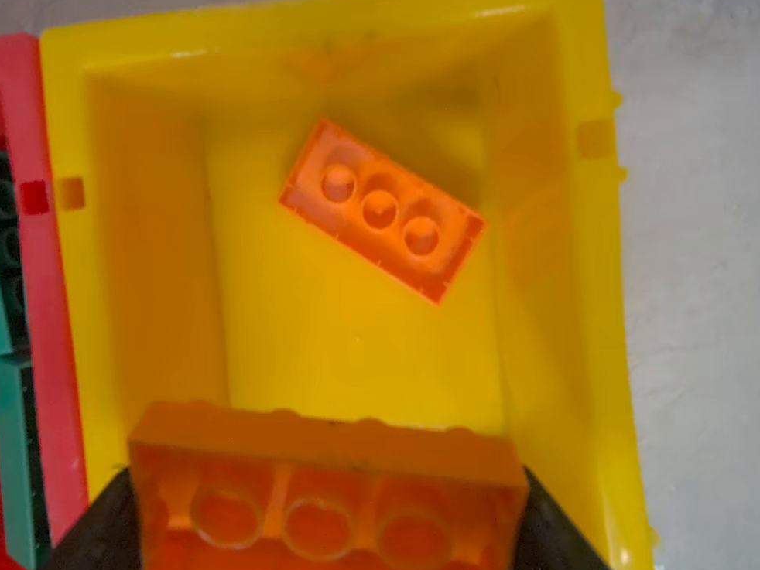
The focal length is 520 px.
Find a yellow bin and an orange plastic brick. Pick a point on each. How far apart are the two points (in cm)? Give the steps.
Yellow bin: pixel (226, 306), depth: about 19.1 cm
Orange plastic brick: pixel (360, 519), depth: about 8.5 cm
Difference in the image plane: about 4.3 cm
Depth difference = 19.1 - 8.5 = 10.6 cm
Total distance = sqrt(difference in the image plane^2 + depth difference^2) = sqrt(4.3^2 + 10.6^2) = 11.4 cm
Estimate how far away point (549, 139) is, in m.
0.114
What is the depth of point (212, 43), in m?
0.111
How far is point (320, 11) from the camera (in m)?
0.109
